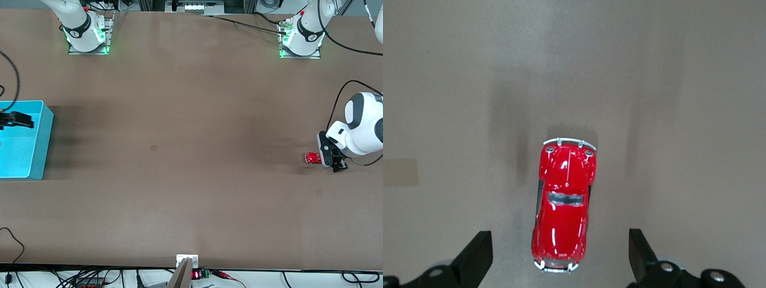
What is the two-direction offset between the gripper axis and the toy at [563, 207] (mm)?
0 right, 16 up
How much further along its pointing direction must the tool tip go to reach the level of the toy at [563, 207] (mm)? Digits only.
10
